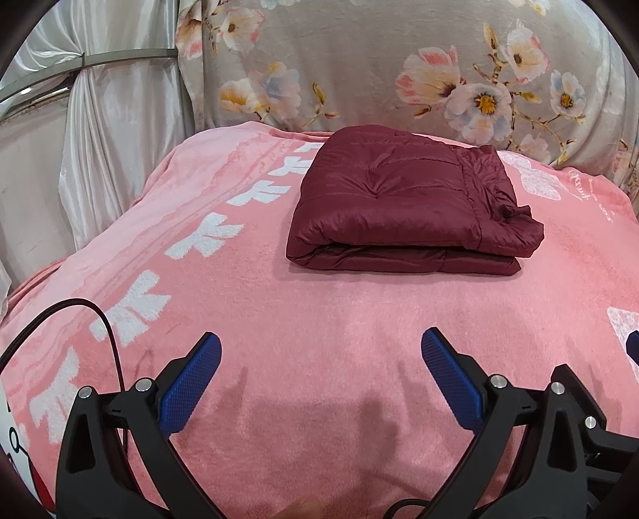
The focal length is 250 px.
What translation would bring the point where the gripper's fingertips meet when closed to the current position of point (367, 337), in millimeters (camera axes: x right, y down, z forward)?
(35, 21, 37)

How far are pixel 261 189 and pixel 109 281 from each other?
0.310m

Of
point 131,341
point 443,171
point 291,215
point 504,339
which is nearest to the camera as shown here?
point 504,339

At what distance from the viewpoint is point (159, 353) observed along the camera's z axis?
163 millimetres

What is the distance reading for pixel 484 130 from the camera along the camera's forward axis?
1.678 ft

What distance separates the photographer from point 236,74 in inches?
21.96

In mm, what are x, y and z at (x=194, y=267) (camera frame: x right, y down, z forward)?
(-143, 10, 257)

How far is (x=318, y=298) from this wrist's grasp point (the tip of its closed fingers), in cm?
7.3

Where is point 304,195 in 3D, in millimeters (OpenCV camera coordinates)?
(-15, -64, 241)

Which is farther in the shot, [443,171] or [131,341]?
[443,171]

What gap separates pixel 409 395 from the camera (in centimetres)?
12.7

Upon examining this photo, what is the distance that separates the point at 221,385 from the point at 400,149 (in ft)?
0.992

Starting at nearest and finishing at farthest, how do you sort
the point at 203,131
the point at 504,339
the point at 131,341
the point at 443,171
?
the point at 504,339
the point at 131,341
the point at 443,171
the point at 203,131

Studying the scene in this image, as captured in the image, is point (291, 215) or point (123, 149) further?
point (123, 149)

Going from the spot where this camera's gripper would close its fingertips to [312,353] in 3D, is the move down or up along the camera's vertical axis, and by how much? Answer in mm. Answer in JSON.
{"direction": "down", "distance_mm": 30}

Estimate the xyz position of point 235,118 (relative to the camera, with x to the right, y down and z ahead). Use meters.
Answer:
(-0.272, -0.458, 0.677)

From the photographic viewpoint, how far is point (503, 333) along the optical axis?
14.5 centimetres

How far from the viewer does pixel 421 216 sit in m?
0.184

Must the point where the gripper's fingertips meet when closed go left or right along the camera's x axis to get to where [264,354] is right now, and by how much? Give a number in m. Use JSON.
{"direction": "left", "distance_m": 0.038}

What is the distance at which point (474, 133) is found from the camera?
534mm

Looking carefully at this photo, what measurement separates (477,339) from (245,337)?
0.175 metres

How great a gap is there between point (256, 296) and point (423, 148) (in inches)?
10.05

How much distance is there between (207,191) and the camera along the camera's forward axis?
485 mm

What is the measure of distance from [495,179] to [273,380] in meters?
0.305

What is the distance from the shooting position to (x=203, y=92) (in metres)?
0.557

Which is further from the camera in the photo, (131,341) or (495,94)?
(495,94)

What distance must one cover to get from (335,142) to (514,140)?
2.001ft
